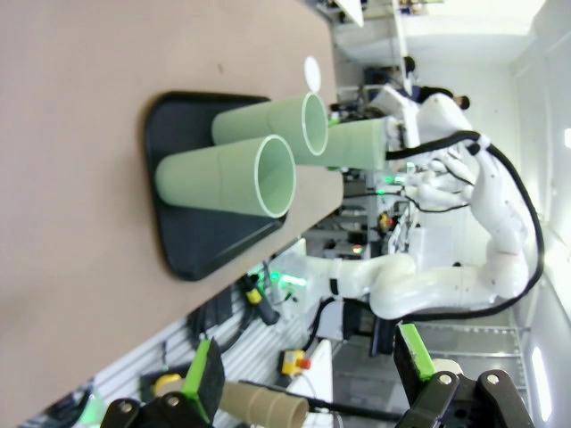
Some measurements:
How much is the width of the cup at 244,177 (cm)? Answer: Maybe 7.0 centimeters.
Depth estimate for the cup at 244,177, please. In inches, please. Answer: 12.1 inches or so.
